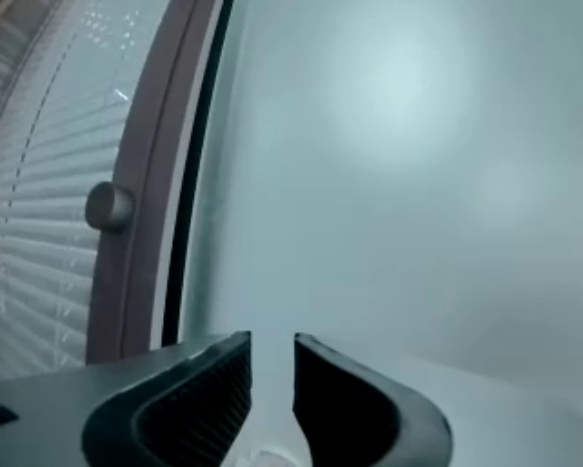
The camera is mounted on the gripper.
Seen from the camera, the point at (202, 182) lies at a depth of 180 millimetres.
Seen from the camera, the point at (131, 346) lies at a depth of 139 millimetres.
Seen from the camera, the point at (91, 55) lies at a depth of 243 millimetres.
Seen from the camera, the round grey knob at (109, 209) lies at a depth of 144 millimetres.
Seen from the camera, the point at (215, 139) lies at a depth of 183 millimetres.
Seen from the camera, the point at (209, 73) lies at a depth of 183 millimetres.
